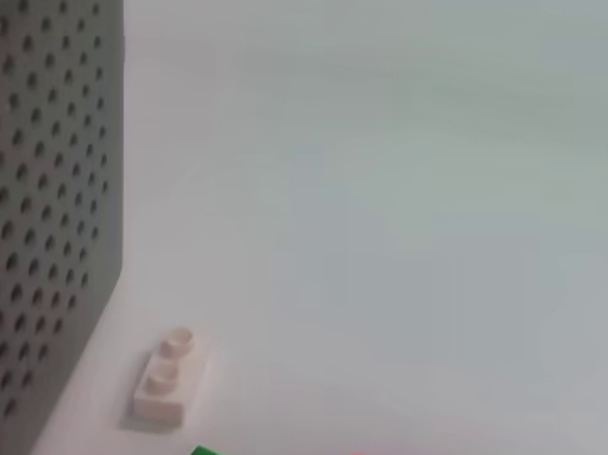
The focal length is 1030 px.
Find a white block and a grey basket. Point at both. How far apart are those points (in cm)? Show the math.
White block: at (166, 389), depth ≈ 31.5 cm
Grey basket: at (9, 34), depth ≈ 23.2 cm
Difference in the image plane ≈ 10.2 cm
Depth difference = 31.5 − 23.2 = 8.3 cm
Distance = √(difference in the image plane² + depth difference²) = √(10.2² + 8.3²) = 13.2 cm
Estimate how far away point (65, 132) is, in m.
0.274
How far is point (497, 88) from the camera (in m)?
0.509
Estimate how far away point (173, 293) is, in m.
0.365
